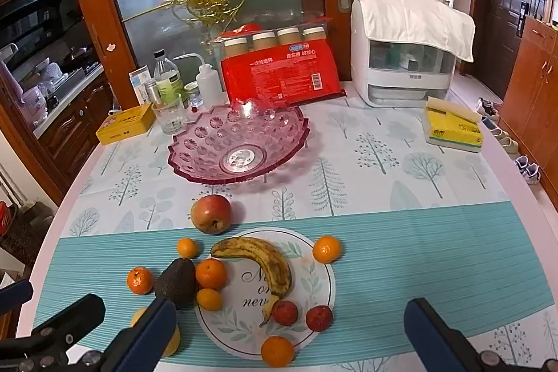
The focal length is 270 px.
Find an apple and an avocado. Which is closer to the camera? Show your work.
Apple: at (210, 213), depth ≈ 39.9 cm
Avocado: at (176, 281), depth ≈ 34.2 cm
Comparison: 34.2 < 39.9
Answer: avocado
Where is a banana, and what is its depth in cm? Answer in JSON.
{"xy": [265, 258], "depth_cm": 37.4}
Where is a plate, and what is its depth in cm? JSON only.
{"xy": [320, 288], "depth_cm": 37.1}
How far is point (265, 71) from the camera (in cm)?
57.3
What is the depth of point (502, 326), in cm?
29.2
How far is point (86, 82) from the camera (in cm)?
127.4
